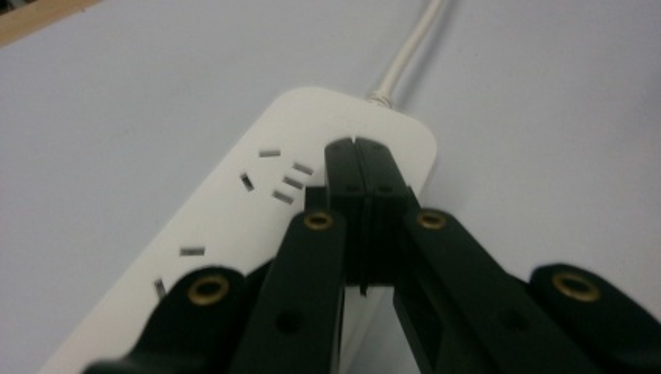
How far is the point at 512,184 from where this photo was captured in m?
0.146

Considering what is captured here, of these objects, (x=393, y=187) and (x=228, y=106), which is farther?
(x=228, y=106)

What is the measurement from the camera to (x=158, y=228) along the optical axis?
5.72 inches

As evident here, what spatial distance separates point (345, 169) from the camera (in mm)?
93

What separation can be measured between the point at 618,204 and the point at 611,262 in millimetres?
28

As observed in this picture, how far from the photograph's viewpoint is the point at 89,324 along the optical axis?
94mm

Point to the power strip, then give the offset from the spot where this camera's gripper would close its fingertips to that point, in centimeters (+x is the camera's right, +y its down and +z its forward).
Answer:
(234, 211), offset (-3.6, 1.3, 0.4)

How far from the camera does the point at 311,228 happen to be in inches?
2.90

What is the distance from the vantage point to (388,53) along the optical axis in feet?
0.656

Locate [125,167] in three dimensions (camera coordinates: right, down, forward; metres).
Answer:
(-0.101, -0.010, 0.165)

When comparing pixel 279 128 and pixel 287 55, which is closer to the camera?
pixel 279 128

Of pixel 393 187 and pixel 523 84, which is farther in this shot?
pixel 523 84

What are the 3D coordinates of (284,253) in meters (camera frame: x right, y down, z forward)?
(-0.009, 0.013, 0.067)

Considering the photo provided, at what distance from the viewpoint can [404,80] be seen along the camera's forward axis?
0.187 m

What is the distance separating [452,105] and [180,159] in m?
0.140

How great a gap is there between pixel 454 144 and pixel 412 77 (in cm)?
5.1

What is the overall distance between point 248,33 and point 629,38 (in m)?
0.228

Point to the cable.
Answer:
[409, 47]

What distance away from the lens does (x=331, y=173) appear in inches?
3.59
